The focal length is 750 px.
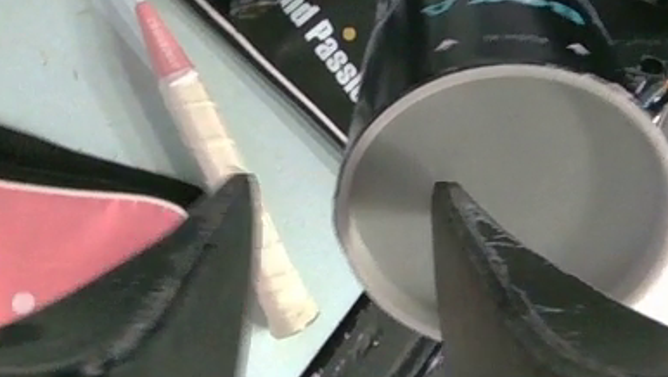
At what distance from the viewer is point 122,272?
98 mm

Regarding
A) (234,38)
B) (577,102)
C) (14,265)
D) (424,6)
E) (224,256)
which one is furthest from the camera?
(234,38)

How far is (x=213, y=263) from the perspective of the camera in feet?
0.330

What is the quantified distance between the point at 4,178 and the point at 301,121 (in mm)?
180

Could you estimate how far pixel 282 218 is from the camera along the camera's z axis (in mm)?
469

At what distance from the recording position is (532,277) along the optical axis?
9.4 centimetres

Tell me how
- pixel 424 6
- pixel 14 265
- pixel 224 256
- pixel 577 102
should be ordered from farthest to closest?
1. pixel 14 265
2. pixel 424 6
3. pixel 577 102
4. pixel 224 256

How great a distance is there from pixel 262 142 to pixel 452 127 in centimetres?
32.8

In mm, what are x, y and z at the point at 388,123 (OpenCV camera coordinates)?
(11, -13, 144)

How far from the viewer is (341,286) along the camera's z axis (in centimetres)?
48.5

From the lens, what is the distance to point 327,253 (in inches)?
18.99

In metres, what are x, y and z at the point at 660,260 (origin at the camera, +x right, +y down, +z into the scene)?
(0.064, 0.014, 0.146)

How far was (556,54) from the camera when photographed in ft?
0.445

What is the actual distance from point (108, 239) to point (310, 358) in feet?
0.486

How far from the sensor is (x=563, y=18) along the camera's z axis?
15.6 centimetres

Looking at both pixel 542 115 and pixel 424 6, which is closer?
pixel 542 115

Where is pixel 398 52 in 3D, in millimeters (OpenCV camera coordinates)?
(14, -29, 157)

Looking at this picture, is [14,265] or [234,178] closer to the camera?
[234,178]

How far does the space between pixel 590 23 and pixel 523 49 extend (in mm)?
35

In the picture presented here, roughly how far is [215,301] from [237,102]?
36.7 centimetres

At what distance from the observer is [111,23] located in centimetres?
43.0

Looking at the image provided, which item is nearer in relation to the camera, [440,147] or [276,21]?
[440,147]
